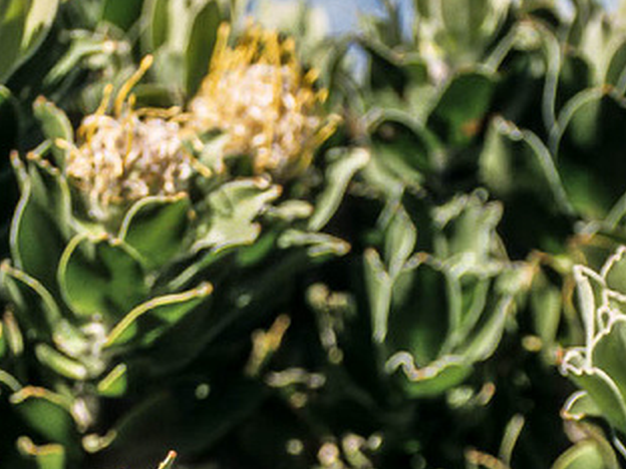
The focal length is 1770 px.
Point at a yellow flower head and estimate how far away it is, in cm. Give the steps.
Pixel: (129, 151)
Edges: (85, 195), (171, 111)
Size in pixels = √((171 − 85)² + (195 − 111)²) = 120 px
Real size ≈ 4.1 cm
Depth = focal length × real size ÷ size in pixels = 1770 × 4.1 ÷ 120 = 60.5 cm
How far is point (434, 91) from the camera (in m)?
0.732
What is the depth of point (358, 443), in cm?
68.6
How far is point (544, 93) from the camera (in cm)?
73.8
